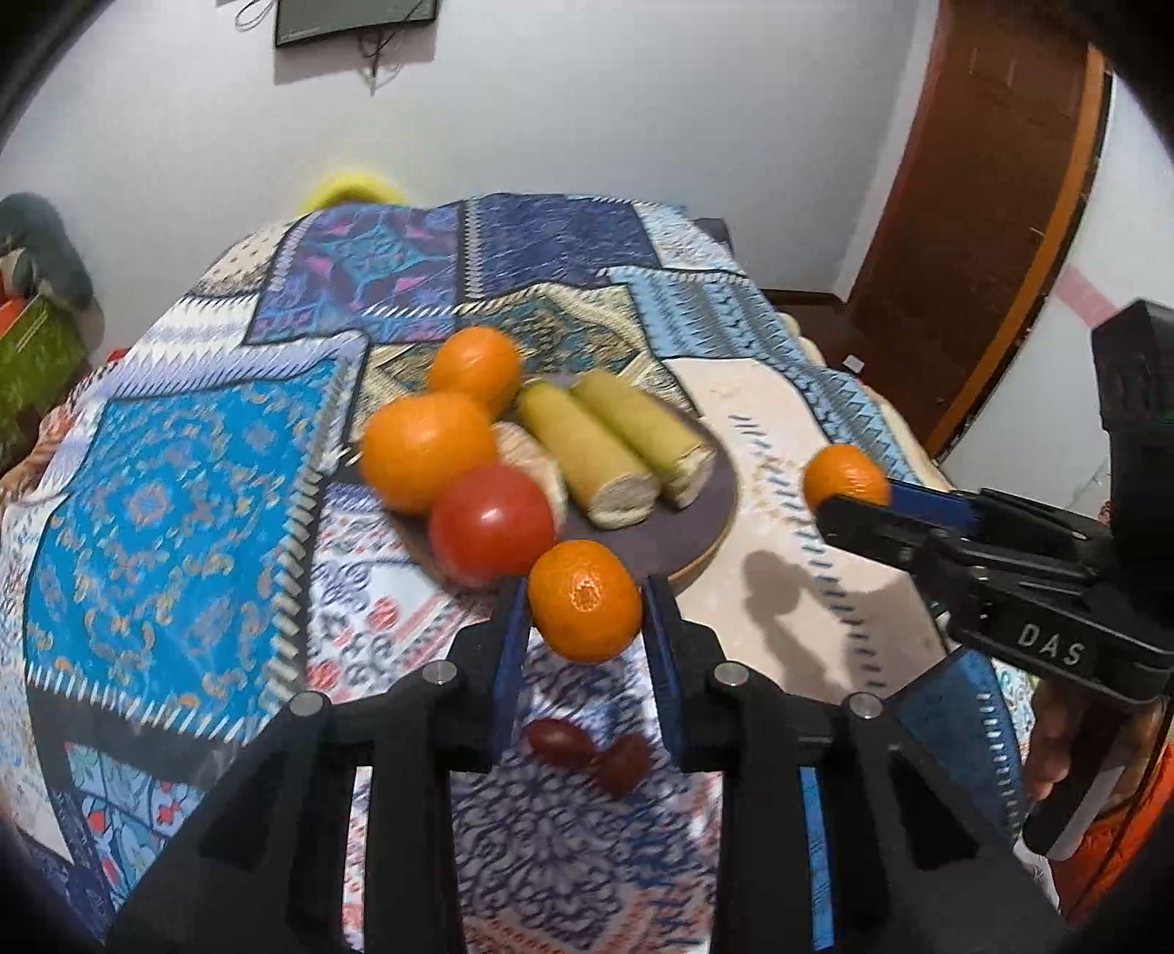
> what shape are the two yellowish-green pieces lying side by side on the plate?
they're long cylinders with blunt ends.
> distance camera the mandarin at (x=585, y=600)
Roughly 10.4 centimetres.
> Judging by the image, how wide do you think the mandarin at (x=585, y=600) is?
Roughly 2.7 centimetres.
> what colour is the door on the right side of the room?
the door is brown.
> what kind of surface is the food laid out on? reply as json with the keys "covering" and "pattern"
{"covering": "cloth", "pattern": "patchwork"}
